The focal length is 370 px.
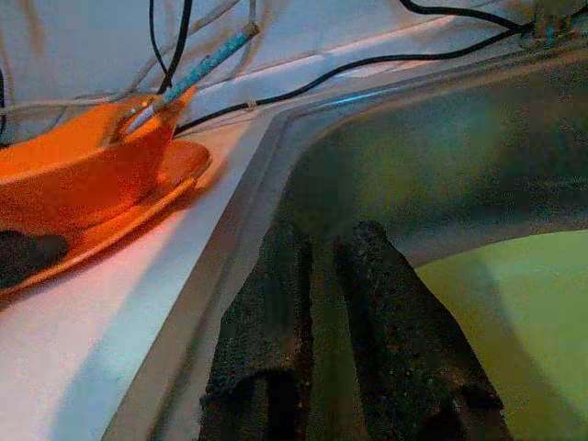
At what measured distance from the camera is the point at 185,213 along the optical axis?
0.837 feet

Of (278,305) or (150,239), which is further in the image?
(150,239)

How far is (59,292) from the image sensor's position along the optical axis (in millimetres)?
215

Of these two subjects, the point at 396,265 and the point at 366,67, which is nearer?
the point at 396,265

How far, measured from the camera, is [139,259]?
8.67 inches

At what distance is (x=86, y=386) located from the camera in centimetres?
14.5

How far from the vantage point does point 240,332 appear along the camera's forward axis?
0.065 meters

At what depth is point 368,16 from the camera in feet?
1.220

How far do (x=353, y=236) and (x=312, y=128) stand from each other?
0.813 feet

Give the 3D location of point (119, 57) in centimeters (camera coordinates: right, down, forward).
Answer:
(-19.5, -18.1, 41.8)

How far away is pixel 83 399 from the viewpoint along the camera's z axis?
0.139 m

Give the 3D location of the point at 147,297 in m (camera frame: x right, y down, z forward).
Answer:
(-0.072, 0.040, 0.185)

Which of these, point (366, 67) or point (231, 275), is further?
point (366, 67)

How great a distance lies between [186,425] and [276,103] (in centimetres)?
35.7

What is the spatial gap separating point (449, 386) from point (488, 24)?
1.298 ft

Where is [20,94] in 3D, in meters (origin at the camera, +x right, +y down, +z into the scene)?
(-0.347, -0.157, 0.473)

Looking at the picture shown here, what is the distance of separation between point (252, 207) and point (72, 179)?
0.348 ft

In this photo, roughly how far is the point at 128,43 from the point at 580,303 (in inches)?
18.61

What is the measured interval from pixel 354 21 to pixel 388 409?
395mm

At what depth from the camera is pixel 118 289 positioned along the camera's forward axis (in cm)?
19.9

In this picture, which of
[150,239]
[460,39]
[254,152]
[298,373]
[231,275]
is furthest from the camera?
[460,39]

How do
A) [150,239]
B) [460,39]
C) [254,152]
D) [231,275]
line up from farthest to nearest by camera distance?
[460,39] > [254,152] > [150,239] > [231,275]

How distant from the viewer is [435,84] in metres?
0.325
